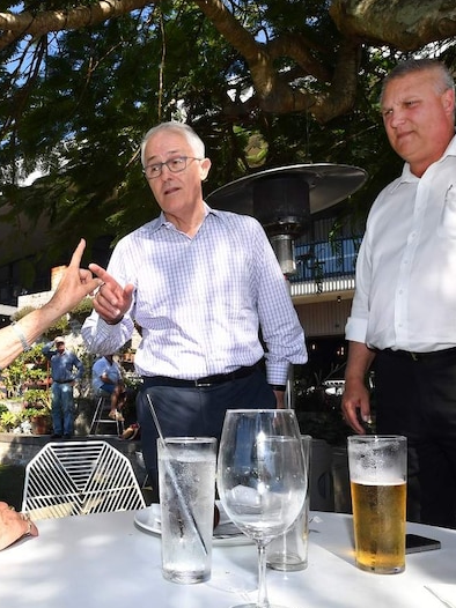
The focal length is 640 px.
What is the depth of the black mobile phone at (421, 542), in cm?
111.5
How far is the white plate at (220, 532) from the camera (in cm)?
124.9
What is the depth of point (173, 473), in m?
0.98
